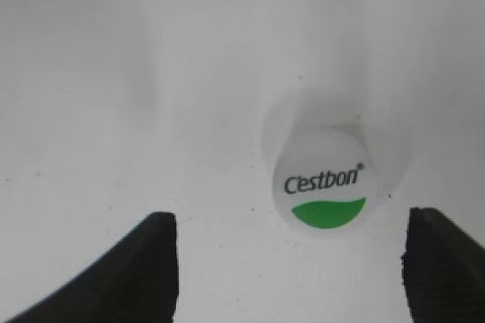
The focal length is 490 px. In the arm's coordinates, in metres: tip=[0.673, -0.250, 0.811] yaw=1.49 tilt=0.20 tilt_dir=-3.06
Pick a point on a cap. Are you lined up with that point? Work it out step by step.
Cap: pixel (326, 185)
Going straight down, the gripper lands at: (294, 230)
Gap right in the picture ~ 0.009 m
Gap up in the picture ~ 0.014 m
Picture right, in the arm's axes = (cos(yaw), sin(yaw)) = (cos(1.49), sin(1.49)) = (0.081, 0.997)
Picture up, in the arm's axes = (-sin(yaw), cos(yaw)) = (-0.997, 0.081)
Move = gap right * picture right + gap up * picture up = 0.009 * (0.081, 0.997) + 0.014 * (-0.997, 0.081) = (-0.013, 0.010) m
New position = tip + move = (0.673, -0.250) + (-0.013, 0.010) = (0.660, -0.240) m
Length of the move = sqrt((-0.013)**2 + 0.010**2) = 0.016 m
Lined up (within 0.02 m)? 0.016 < 0.02, so yes
